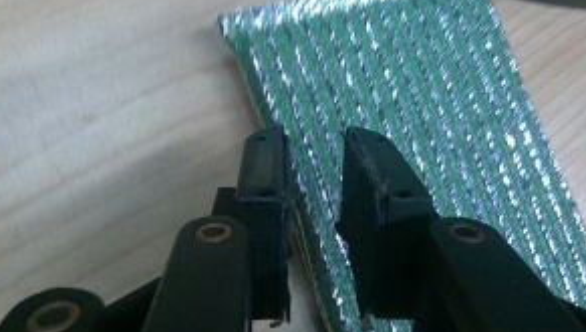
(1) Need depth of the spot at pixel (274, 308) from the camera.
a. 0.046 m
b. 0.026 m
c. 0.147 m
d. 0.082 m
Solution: d
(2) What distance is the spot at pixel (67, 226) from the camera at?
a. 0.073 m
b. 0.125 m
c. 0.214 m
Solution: b
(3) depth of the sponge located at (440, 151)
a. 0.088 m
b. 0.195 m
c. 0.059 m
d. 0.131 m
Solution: d
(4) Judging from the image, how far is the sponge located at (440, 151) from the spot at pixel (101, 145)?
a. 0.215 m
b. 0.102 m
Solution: b
